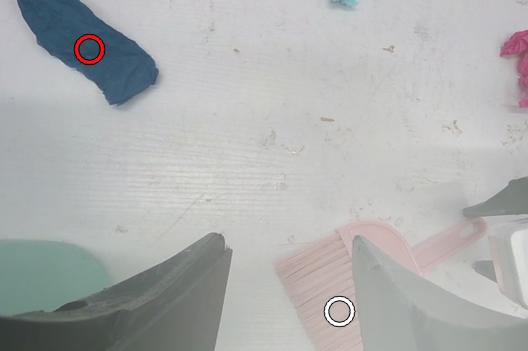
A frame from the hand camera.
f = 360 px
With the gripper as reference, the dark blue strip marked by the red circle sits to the left.
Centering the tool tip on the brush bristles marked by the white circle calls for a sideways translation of 1.6in right.
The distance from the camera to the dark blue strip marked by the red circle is 10.8in.
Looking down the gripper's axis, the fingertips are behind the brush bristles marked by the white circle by 1.5in.
